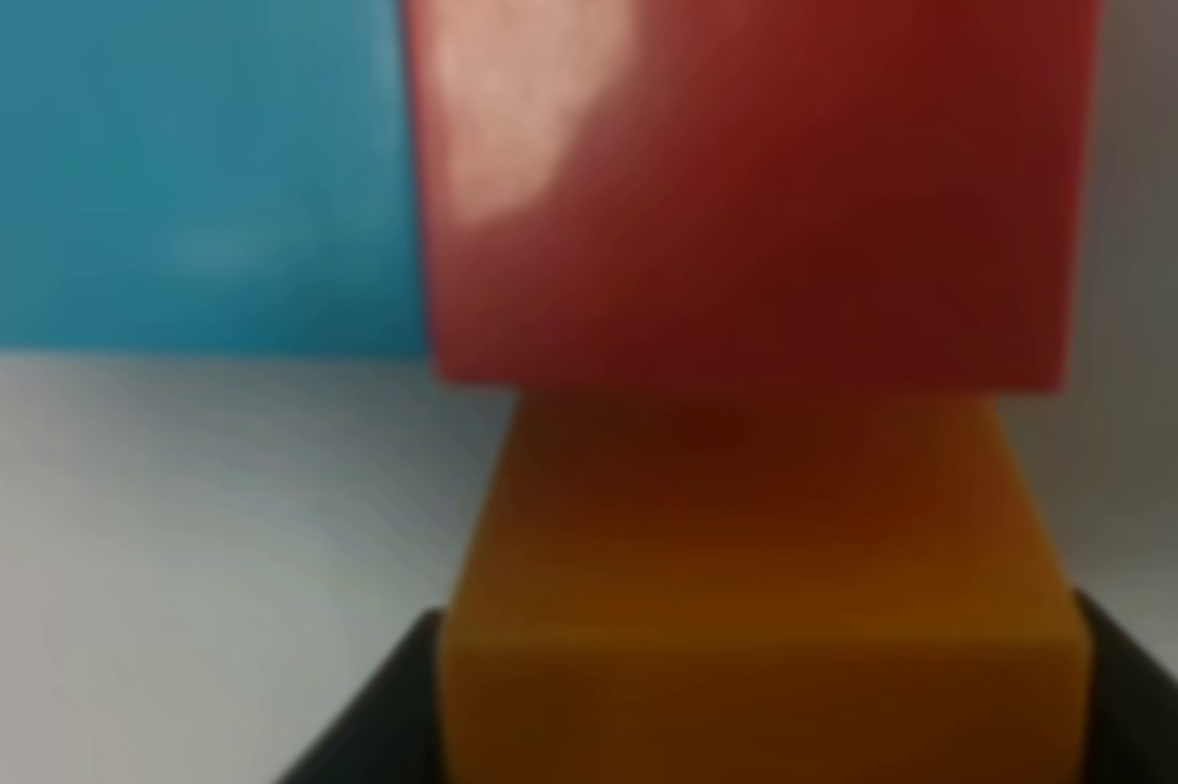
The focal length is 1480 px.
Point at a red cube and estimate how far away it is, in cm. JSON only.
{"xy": [746, 52], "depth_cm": 9.0}
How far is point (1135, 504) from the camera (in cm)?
14.8
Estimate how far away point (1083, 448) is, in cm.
14.7
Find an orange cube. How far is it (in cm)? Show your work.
Pixel: (758, 665)
Opposite edges: (443, 638), (1086, 638)
Span in the image = 1086 - 443 = 643 px
Actual span ≈ 4.5 cm
Distance = focal length × actual span / span in the image = 1480 × 4.5 / 643 = 10.4 cm
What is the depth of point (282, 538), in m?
0.159
